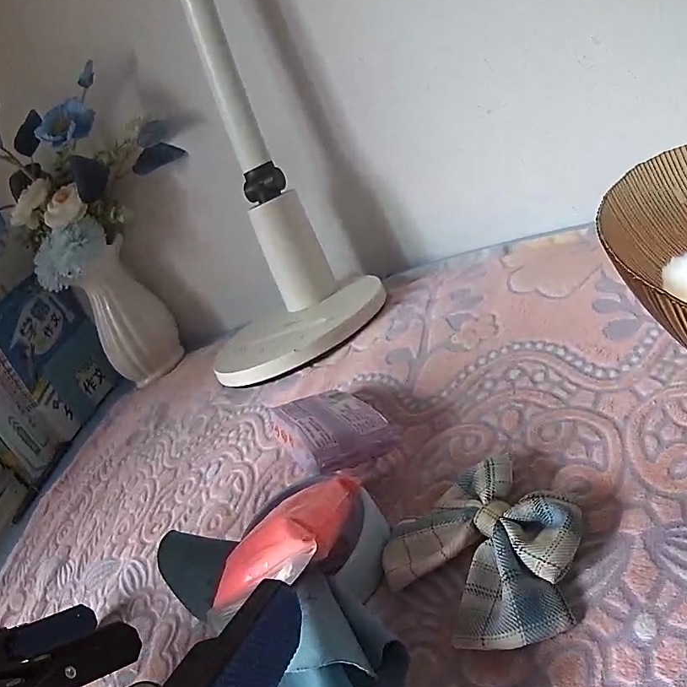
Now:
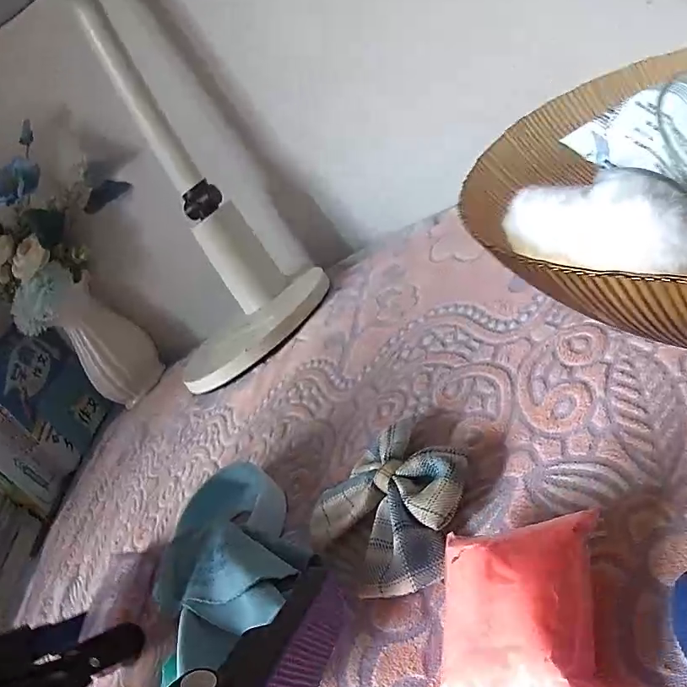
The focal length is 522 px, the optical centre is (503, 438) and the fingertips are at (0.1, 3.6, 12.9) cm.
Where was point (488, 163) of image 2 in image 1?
[622, 203]
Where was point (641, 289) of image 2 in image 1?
out of view
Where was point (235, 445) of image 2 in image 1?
[276, 450]
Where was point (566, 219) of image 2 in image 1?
out of view
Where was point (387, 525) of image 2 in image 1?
[491, 571]
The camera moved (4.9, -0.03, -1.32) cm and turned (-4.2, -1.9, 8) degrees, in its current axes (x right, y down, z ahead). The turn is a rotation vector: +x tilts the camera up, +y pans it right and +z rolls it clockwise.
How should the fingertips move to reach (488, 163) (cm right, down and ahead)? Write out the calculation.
Same point in image 1: (622, 203)
Lens distortion: too large to triangulate
Depth by eye ≈ 22.3 cm
Right of the camera ≈ -0.7 cm
Down from the camera ≈ -13.1 cm
From the fingertips = (right, down, depth) − fingertips = (-0.7, -13.1, 22.3) − (0.1, 3.6, 12.9) = (-0.8, -16.7, 9.4) cm
Would the fingertips close on that exact spot? no
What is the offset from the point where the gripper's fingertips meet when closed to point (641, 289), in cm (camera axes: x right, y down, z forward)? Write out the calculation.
Same point in image 1: out of view, so can't triangulate
Depth by eye ≈ 11.3 cm
Right of the camera ≈ 3.2 cm
Down from the camera ≈ -3.4 cm
From the fingertips = (right, down, depth) − fingertips = (3.2, -3.4, 11.3) − (0.1, 3.6, 12.9) = (3.1, -7.0, -1.6) cm
Would the fingertips close on that exact spot? no
